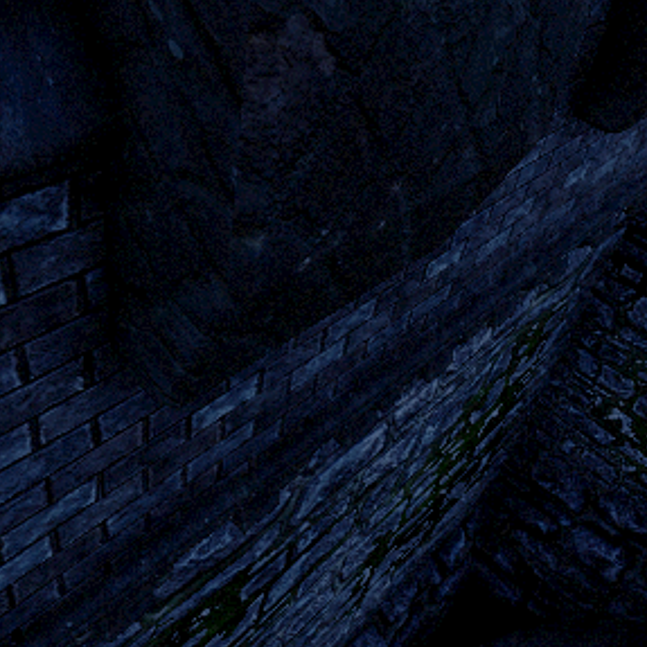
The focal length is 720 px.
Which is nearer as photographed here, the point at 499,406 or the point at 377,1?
the point at 377,1

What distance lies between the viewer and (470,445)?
31.3 feet

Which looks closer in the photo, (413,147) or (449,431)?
(413,147)

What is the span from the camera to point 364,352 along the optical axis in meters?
3.69

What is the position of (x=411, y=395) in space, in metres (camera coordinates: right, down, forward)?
(0.77, 0.62, 6.44)

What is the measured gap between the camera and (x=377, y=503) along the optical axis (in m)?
7.67

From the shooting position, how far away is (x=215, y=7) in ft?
3.98

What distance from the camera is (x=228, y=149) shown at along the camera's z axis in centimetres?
136

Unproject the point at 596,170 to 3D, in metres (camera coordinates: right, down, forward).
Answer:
(1.90, -1.08, 4.97)

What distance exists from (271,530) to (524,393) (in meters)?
5.74

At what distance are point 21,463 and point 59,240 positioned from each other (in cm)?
77

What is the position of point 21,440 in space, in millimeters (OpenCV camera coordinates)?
(-876, 333, 2111)

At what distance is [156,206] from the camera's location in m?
1.63

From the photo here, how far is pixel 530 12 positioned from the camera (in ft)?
5.90

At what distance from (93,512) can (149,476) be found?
244 mm

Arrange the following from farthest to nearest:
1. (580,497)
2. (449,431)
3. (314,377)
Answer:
(580,497), (449,431), (314,377)

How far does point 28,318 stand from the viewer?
1854 millimetres

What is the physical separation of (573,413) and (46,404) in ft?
34.0

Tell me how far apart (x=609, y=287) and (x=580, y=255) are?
188 centimetres

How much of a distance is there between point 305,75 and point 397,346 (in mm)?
2801

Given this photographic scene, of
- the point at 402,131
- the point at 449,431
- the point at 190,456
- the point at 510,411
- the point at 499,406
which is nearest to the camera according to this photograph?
the point at 402,131

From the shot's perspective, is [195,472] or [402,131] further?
[195,472]

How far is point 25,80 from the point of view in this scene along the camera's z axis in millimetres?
1441
